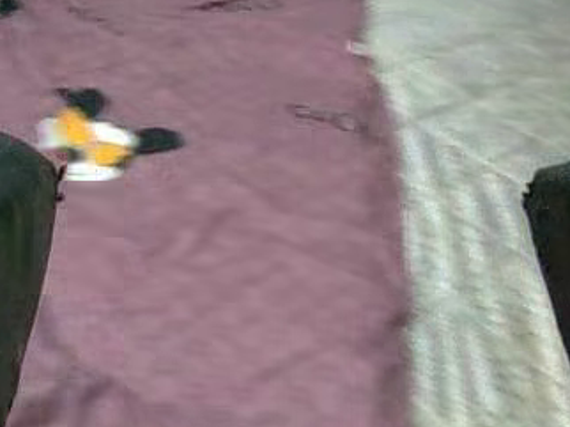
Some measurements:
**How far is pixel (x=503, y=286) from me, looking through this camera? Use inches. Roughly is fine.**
24

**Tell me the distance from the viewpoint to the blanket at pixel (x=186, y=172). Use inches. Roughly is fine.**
25

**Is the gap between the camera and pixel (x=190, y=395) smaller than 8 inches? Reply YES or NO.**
NO

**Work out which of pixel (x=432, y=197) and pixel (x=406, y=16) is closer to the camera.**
pixel (x=432, y=197)

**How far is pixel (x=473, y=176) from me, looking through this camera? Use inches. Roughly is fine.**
29

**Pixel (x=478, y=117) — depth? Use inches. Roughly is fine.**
32

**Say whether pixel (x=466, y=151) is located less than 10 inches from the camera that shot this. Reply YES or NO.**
NO

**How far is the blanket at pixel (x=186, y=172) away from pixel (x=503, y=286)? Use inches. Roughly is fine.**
11

